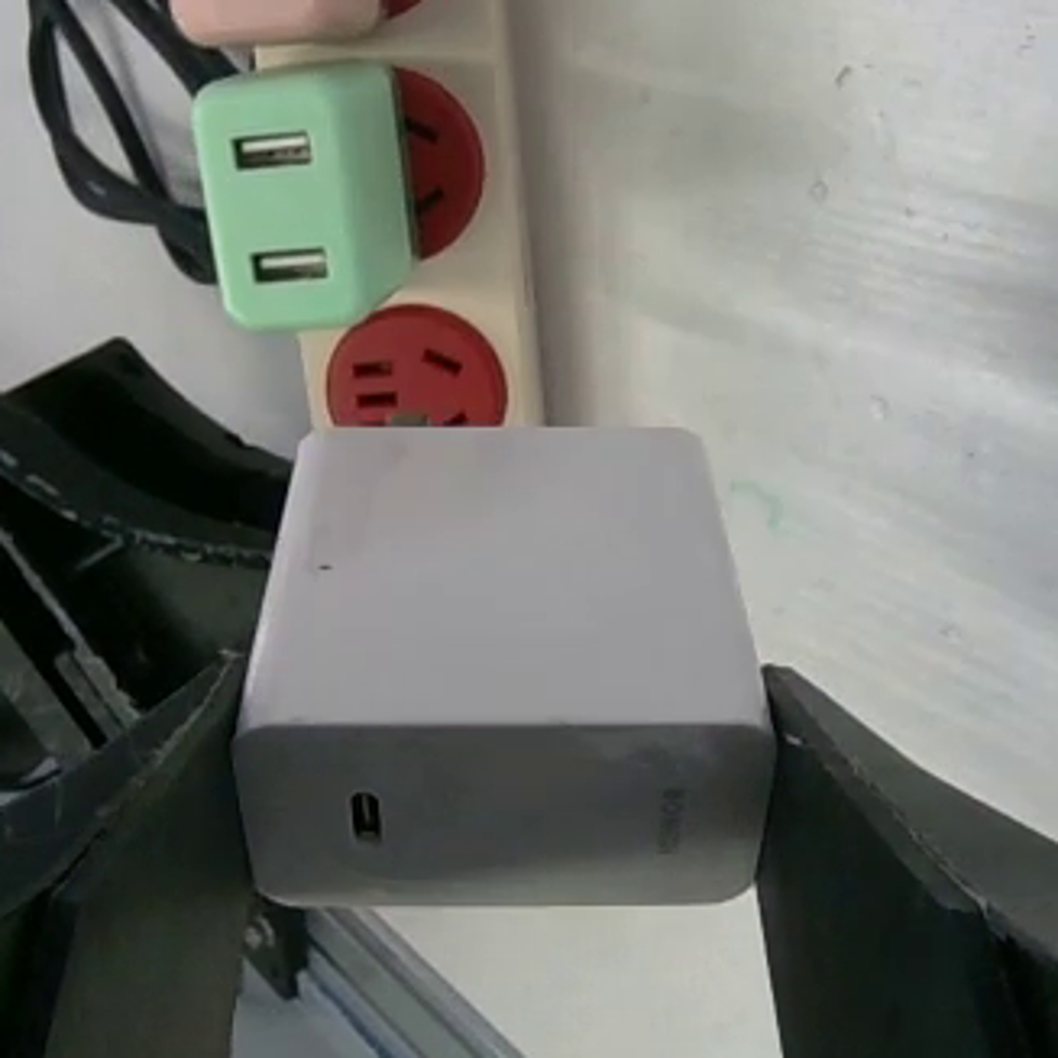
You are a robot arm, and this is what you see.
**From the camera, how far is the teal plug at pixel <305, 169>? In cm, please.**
20.1 cm

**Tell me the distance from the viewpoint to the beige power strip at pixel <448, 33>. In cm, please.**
22.4 cm

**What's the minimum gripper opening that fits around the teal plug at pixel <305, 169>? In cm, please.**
3.6 cm

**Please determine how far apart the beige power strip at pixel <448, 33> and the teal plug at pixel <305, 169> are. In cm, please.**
4.4 cm

